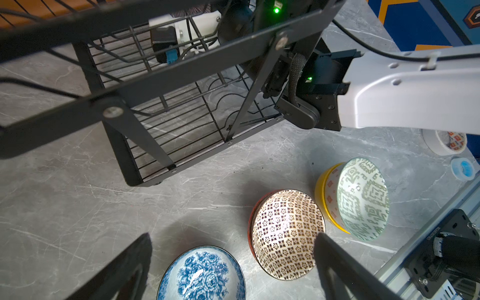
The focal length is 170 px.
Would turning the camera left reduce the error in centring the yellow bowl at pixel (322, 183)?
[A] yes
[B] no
B
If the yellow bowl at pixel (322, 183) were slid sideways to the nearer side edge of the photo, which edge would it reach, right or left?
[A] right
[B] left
A
